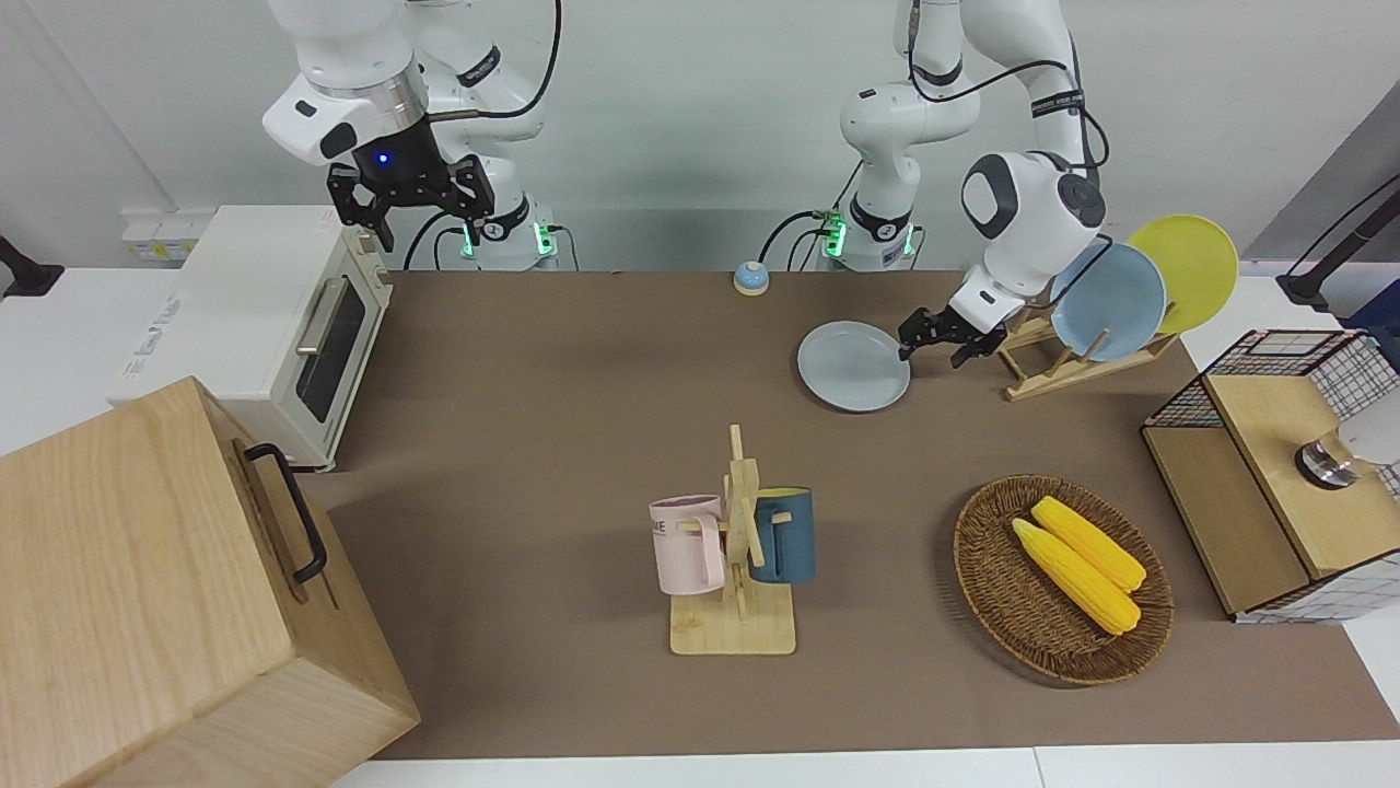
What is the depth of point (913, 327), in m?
0.98
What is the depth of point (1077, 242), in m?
0.79
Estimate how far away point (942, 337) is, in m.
0.98
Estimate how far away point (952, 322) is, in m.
0.96
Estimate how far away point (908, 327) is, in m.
1.00
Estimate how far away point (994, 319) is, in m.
0.86
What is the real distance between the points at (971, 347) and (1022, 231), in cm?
23.3
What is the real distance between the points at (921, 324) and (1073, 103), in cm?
33.6
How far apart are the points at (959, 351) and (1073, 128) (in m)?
0.34
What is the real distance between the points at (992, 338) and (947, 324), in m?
0.09
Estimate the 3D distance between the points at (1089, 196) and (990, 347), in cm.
28.6
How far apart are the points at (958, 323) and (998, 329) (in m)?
0.09
